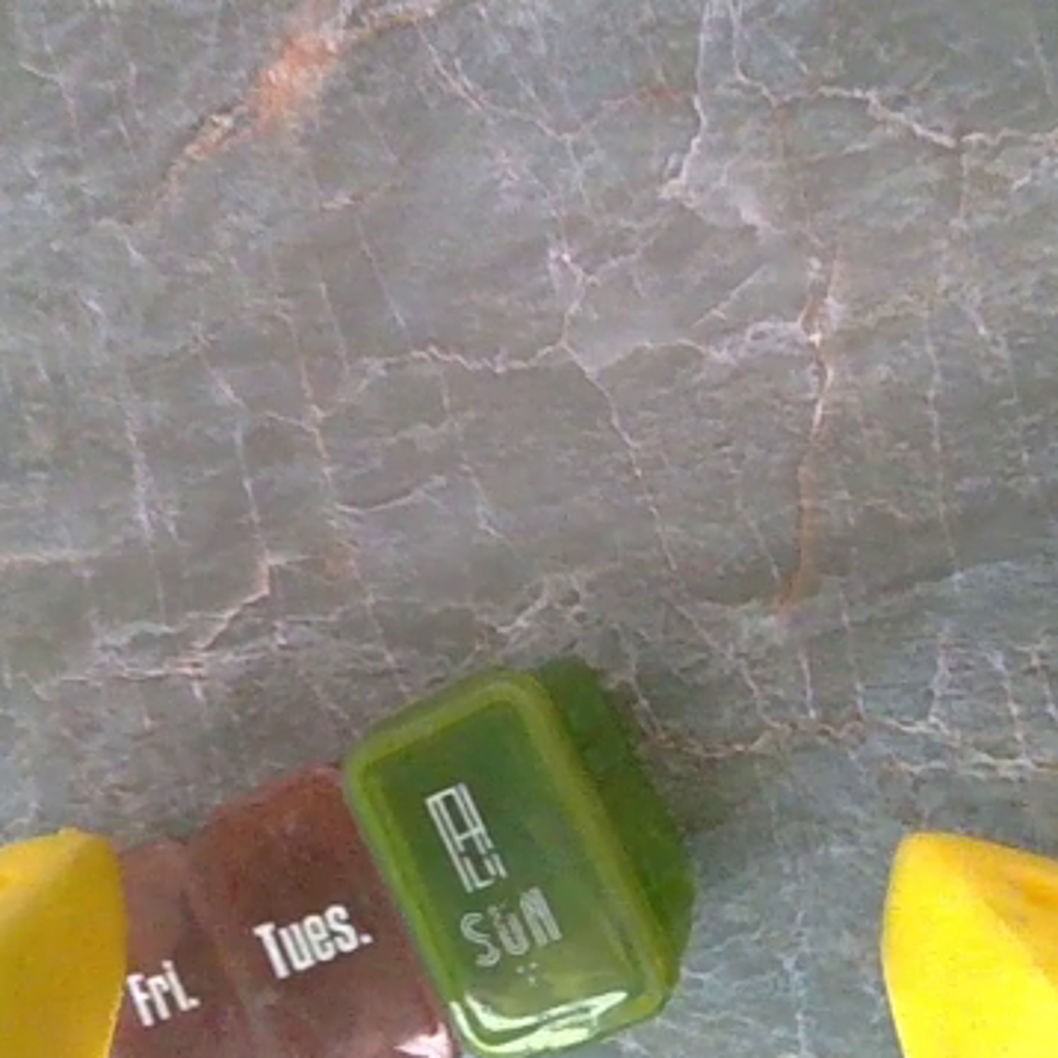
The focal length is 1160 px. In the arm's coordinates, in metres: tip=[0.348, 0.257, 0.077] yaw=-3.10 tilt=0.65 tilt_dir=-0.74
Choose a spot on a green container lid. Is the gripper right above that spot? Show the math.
Green container lid: at (518, 826)
Where the gripper would land: (719, 732)
Offset right in the picture ≈ -0.015 m
Offset up in the picture ≈ -0.007 m
Picture right, in the arm's axes = (cos(yaw), sin(yaw)) = (cos(-3.10), sin(-3.10)) = (-0.999, -0.042)
Picture up, in the arm's axes = (-sin(yaw), cos(yaw)) = (0.042, -0.999)
Move = offset right × picture right + offset up × picture up = -0.015 × (-0.999, -0.042) + (-0.007) × (0.042, -0.999) = (0.015, 0.008) m
Goal = tip + move = (0.348, 0.257) + (0.015, 0.008) = (0.363, 0.265) m
Length of the move = √(0.015² + 0.008²) = 0.017 m
Lined up (within 0.02 m)? 0.017 < 0.02, so yes
